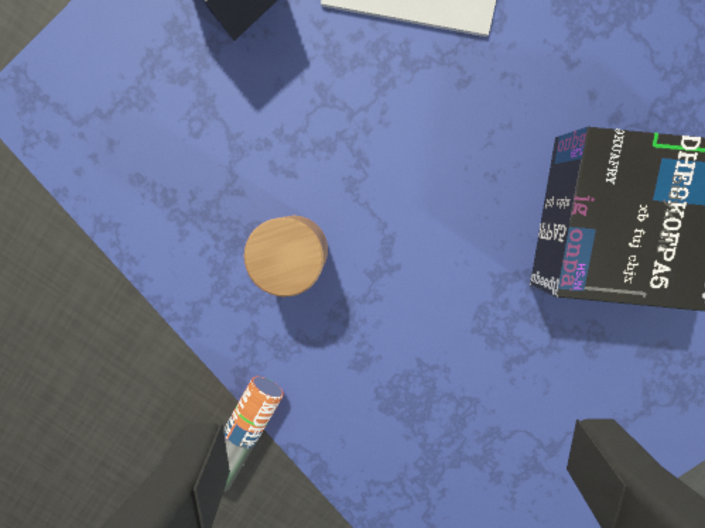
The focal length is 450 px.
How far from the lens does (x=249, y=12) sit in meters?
0.231

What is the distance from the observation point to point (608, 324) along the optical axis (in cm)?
26.6

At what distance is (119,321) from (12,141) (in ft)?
0.381

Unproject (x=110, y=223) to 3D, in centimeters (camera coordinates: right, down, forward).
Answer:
(-14.0, -2.3, 25.7)

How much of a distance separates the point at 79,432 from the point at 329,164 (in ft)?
0.751

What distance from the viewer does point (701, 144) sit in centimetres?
21.8

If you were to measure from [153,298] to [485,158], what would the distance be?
0.208 metres

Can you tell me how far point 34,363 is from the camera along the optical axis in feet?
0.879

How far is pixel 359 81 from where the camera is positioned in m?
0.248

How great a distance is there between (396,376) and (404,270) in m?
0.065

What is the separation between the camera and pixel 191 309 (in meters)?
0.264

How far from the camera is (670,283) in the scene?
0.227m

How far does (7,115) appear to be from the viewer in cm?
24.9

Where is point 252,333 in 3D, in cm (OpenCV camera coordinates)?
(-6.1, 4.3, 26.6)
